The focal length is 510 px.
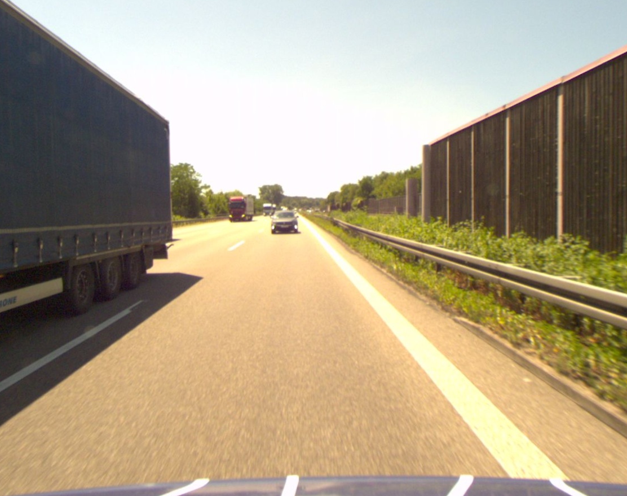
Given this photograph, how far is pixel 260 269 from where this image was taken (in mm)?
14476

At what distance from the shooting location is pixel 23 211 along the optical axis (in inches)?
237

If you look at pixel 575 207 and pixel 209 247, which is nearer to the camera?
pixel 575 207

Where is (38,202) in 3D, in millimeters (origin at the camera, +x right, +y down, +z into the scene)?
(-3568, -591, 6460)

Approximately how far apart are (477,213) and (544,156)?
3253 mm

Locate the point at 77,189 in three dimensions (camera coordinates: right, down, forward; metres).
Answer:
(-3.61, -0.89, 7.61)

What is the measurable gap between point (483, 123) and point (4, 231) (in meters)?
9.52

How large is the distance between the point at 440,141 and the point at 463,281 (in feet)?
19.9

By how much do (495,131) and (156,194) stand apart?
7.72 metres

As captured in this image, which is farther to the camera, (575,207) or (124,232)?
(124,232)

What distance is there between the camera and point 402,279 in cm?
1095

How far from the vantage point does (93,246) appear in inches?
324

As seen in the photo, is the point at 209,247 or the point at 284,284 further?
the point at 209,247

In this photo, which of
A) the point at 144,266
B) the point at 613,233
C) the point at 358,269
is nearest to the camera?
the point at 613,233

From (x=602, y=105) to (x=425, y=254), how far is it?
4.26 metres

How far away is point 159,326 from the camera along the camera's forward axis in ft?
24.8

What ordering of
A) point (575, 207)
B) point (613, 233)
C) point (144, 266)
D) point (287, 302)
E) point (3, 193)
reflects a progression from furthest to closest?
point (144, 266) > point (287, 302) > point (575, 207) > point (613, 233) > point (3, 193)

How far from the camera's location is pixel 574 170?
7.77 m

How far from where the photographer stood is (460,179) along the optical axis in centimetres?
1297

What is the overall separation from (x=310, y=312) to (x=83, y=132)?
4.60 metres

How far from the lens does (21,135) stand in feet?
19.9

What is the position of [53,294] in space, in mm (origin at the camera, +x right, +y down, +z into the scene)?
(-3610, 629, 6973)

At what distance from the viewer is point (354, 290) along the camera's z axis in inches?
413
